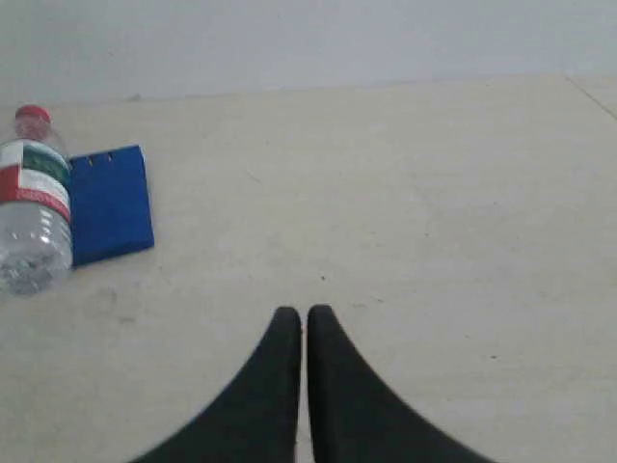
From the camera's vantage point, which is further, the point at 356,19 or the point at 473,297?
the point at 356,19

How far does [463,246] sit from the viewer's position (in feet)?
1.279

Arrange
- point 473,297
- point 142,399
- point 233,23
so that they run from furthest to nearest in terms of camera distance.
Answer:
point 233,23, point 473,297, point 142,399

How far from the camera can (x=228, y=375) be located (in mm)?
308

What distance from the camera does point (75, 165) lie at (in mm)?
496

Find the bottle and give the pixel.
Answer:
(34,206)

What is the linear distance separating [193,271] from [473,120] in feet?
1.234

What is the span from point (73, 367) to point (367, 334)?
19.9 centimetres

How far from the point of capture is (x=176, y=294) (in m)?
0.368

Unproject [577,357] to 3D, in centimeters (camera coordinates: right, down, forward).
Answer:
(17.0, 9.1, 30.1)

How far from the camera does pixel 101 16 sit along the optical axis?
59.8 cm

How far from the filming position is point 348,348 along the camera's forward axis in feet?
0.309

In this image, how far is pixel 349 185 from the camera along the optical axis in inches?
18.56

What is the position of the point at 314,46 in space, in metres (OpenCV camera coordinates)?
(0.010, -0.217, 0.626)

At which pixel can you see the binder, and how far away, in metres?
[111,203], 0.445 metres

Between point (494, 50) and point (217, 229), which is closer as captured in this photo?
point (217, 229)

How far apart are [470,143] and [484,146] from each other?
14mm

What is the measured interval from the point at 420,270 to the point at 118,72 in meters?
0.493

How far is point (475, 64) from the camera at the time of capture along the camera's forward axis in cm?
64.5
